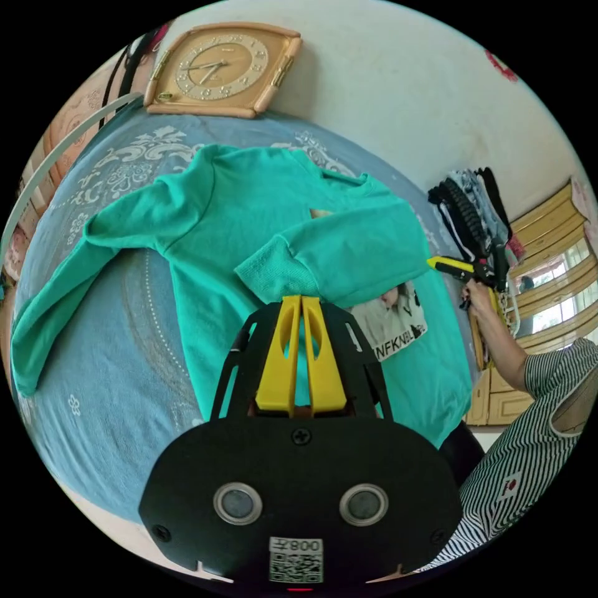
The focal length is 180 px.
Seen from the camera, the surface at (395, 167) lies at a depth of 0.67 meters.
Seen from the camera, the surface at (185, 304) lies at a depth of 0.17 meters.
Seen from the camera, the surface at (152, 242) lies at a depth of 0.15 meters.
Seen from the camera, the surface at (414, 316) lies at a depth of 0.35 meters.
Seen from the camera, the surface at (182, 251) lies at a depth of 0.17 meters.
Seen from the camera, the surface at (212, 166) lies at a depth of 0.23 meters.
